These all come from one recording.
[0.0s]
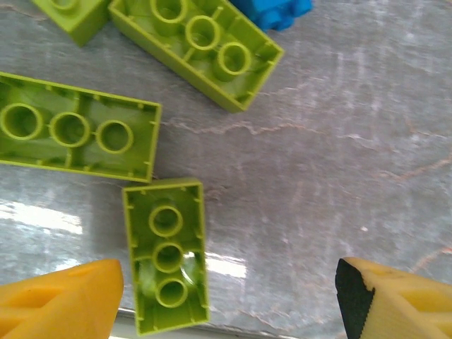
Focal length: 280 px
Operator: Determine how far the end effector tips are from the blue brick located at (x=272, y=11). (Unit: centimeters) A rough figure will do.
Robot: 10
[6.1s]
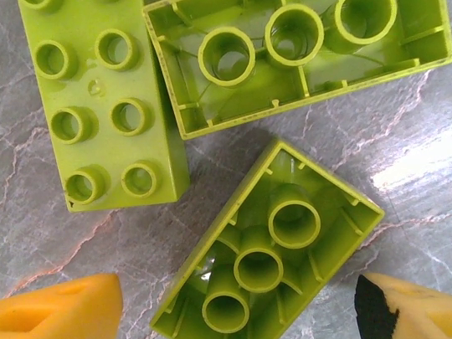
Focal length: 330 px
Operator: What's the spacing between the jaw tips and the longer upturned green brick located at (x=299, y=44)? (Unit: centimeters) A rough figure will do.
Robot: 7
